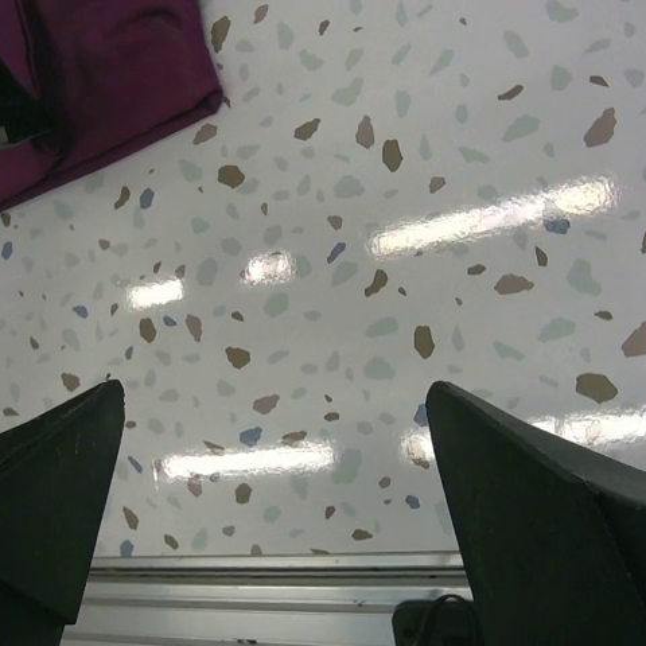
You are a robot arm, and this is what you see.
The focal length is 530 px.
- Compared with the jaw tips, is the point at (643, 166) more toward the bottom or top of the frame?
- The point at (643, 166) is nearer the top of the frame than the jaw tips.
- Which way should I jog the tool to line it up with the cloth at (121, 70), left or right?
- Going by the photo, left.
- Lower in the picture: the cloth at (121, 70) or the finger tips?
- In the picture, the finger tips appear lower than the cloth at (121, 70).
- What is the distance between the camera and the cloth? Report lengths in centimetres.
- Looks like 37.7 cm.
